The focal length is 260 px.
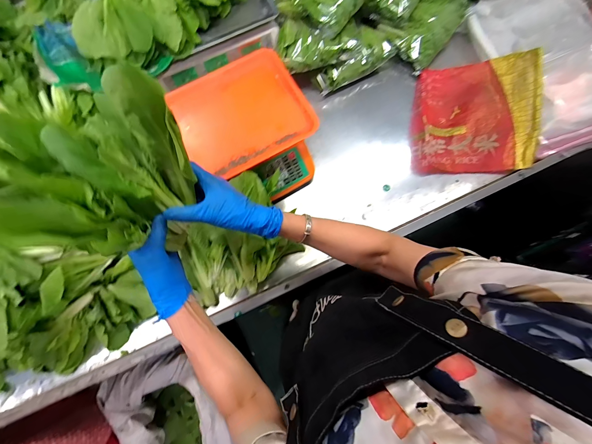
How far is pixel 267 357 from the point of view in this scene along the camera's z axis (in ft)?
4.45

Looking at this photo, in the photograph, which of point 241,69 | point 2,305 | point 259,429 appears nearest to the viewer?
point 259,429

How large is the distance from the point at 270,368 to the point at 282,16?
143.6cm

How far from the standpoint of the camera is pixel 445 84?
2.274 ft

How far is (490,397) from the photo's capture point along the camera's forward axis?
188mm

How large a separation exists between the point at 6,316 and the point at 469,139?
98.6 cm

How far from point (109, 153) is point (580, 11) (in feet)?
3.92

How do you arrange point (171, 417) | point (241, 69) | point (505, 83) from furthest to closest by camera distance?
point (171, 417) > point (505, 83) > point (241, 69)

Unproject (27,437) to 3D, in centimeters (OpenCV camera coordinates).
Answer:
(-68.3, 54.9, 67.1)

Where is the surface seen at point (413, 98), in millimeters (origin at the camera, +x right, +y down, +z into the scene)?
(317, -334, 712)

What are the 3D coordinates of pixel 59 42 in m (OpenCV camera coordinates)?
(-0.507, -0.384, 0.566)

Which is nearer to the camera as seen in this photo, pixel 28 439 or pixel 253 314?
pixel 28 439

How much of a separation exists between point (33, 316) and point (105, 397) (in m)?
0.49

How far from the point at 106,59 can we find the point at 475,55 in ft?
2.97

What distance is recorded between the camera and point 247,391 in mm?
380

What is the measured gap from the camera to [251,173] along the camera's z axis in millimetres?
495

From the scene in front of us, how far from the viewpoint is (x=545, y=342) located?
0.623ft

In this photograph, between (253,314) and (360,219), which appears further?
(253,314)

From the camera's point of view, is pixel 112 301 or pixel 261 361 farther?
pixel 261 361

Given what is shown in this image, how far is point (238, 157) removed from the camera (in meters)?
0.54

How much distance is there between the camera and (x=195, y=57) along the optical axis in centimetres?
61.8

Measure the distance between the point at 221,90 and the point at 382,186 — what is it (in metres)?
0.44

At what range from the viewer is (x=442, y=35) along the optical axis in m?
0.68
